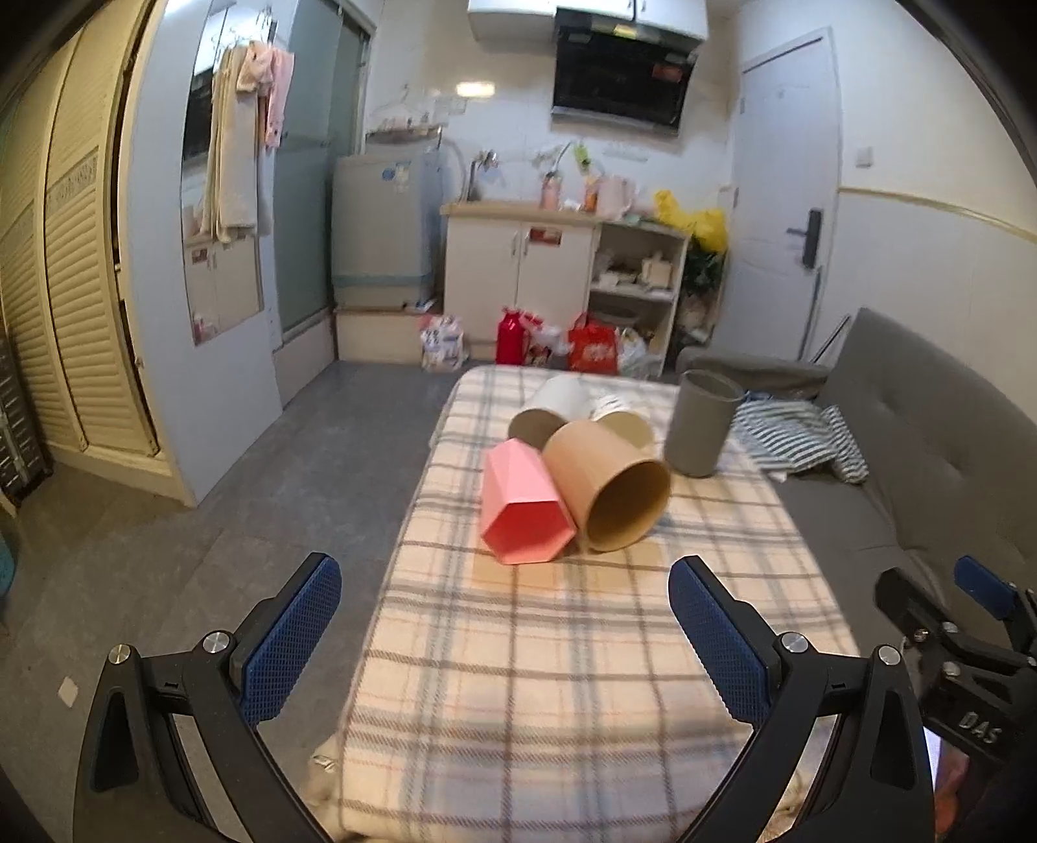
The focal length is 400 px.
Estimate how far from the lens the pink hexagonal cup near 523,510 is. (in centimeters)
It's about 27.6cm away.
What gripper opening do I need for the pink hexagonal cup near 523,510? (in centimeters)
I'd say 6.2cm.
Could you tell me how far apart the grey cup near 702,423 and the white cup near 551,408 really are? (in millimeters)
Estimated: 161mm.
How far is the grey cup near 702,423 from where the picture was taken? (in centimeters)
I'd say 37.7cm.
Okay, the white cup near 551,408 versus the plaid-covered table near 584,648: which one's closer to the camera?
The plaid-covered table sits closer.
